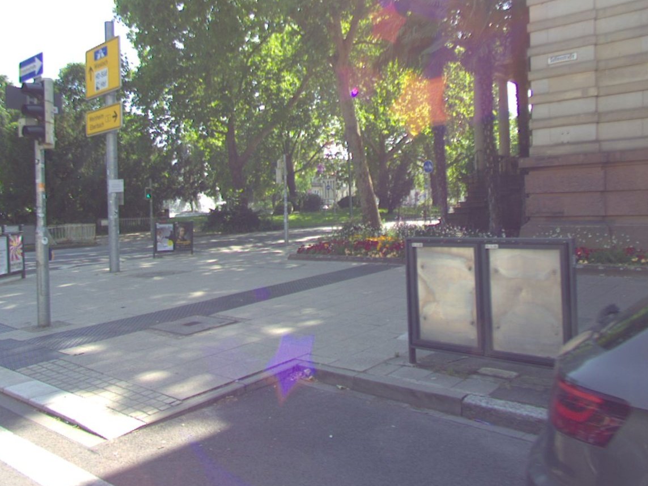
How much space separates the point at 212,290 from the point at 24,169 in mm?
29706

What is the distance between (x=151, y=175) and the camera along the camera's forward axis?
1578 inches

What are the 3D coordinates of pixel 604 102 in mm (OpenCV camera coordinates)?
(5386, -2651, 11125)

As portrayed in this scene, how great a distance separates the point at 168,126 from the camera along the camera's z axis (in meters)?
38.3

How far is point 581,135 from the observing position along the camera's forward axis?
1128cm

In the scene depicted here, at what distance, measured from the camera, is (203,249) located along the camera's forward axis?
22914 mm

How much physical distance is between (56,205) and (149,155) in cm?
665

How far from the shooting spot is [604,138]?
11170 millimetres

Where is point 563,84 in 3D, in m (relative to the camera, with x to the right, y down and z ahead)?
(4.75, -3.08, 11.44)

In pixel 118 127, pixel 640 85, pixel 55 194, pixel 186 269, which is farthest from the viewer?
pixel 55 194

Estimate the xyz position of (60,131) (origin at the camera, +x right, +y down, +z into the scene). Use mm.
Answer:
(-17056, -7007, 35307)

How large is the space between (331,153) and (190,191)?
36128 mm

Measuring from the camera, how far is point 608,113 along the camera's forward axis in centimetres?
1109

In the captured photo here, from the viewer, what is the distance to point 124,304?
355 inches

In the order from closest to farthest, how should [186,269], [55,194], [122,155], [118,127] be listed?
[118,127], [186,269], [55,194], [122,155]

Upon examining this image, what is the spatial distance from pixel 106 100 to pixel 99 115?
389mm

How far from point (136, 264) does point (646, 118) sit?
44.5 feet

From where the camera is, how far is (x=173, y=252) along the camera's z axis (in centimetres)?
1818

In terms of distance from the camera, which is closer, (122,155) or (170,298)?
(170,298)

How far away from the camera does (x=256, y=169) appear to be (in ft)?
176

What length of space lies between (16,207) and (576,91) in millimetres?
34750

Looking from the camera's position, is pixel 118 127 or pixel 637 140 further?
pixel 118 127

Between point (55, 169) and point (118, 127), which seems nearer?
point (118, 127)
